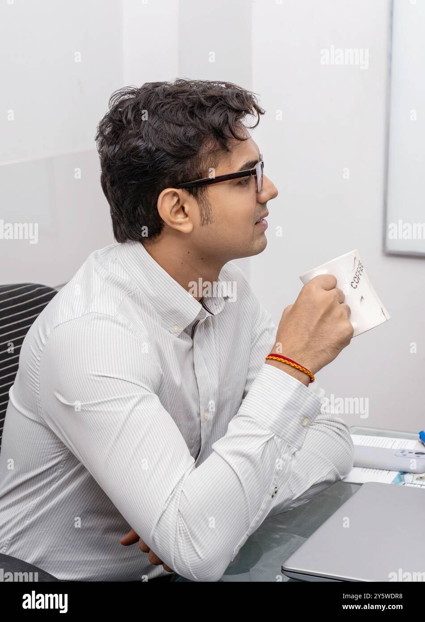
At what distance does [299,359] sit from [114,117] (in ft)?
1.82

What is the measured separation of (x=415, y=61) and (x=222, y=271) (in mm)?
1536

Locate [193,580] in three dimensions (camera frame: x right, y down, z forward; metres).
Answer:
(-0.03, 0.35, 0.88)

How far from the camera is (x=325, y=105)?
2662 mm

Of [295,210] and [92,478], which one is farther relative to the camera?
[295,210]

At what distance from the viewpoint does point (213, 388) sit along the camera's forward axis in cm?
117

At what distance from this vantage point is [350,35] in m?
2.56

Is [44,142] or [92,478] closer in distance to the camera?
[92,478]

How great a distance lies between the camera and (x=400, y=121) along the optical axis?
250 cm

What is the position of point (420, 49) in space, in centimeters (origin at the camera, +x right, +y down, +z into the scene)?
(75, -95, 242)

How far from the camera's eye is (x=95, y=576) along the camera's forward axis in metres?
1.04

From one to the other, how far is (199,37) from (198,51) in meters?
0.05

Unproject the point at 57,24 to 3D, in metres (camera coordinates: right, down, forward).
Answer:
(-0.48, -0.89, 2.07)

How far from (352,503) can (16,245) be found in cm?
134

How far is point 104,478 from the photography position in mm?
898

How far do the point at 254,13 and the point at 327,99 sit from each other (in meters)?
0.48

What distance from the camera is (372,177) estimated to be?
262cm

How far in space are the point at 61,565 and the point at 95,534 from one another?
0.22 feet

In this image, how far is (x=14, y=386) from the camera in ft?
3.79

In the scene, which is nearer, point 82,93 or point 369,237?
point 82,93

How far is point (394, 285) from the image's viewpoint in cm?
262

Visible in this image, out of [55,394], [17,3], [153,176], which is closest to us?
[55,394]

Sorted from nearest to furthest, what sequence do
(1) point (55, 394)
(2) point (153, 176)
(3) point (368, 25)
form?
(1) point (55, 394)
(2) point (153, 176)
(3) point (368, 25)
